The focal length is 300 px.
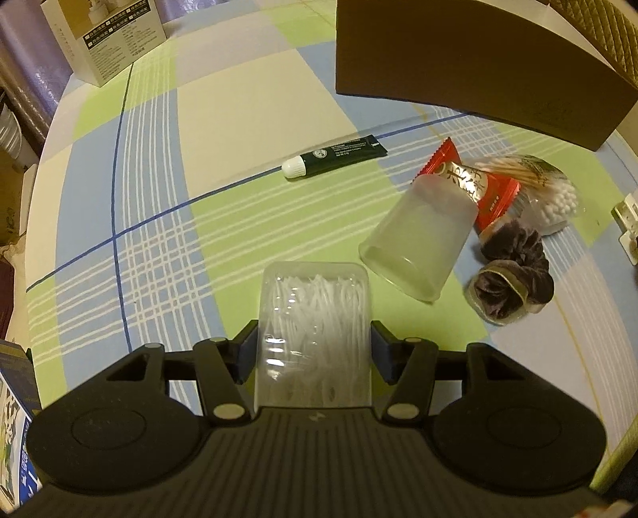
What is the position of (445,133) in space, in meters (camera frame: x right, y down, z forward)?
(0.115, -0.112, 0.235)

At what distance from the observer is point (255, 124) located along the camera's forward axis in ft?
0.784

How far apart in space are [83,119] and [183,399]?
364 millimetres

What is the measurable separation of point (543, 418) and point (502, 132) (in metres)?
0.285

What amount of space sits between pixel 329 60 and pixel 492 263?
27.1cm

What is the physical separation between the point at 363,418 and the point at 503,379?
50 mm

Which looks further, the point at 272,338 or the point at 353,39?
the point at 353,39

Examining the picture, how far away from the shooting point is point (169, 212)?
0.206 meters

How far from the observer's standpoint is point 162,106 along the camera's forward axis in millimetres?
258

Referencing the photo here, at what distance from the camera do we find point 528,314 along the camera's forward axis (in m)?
0.169

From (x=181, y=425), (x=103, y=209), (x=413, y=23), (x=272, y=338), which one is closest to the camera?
(x=181, y=425)

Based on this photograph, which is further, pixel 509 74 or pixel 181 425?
pixel 509 74

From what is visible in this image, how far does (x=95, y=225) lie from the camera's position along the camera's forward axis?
204 millimetres

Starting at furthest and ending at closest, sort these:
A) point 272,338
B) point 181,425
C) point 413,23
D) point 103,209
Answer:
point 103,209 > point 413,23 > point 272,338 > point 181,425

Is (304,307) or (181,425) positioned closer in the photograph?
(181,425)

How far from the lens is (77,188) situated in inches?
8.69

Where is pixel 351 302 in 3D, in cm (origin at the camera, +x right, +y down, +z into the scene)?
(1.6, 2.1, 13.7)

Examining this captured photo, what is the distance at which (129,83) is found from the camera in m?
0.287

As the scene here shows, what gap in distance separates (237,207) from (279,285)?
90mm

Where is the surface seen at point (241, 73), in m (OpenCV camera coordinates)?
(-0.084, -0.201, 0.273)

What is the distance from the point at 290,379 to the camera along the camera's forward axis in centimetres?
12.5

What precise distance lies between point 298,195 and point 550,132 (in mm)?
292

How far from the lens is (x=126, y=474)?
36mm
